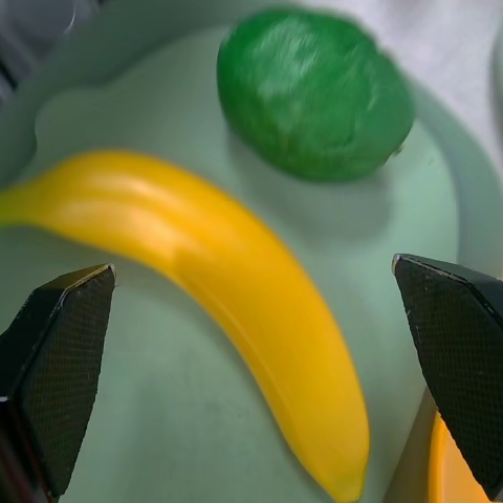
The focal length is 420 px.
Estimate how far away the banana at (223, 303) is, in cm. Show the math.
True span ~ 13.5 cm
Endpoints: (51, 170), (365, 412)
Span in the image = sqrt((365 - 51)**2 + (412 - 170)**2) = 396 px
Depth = focal length * true span / span in the image = 420 * 13.5 / 396 = 14.3 cm
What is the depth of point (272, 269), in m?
0.137
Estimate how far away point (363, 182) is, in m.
0.177
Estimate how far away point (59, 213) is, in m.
0.134
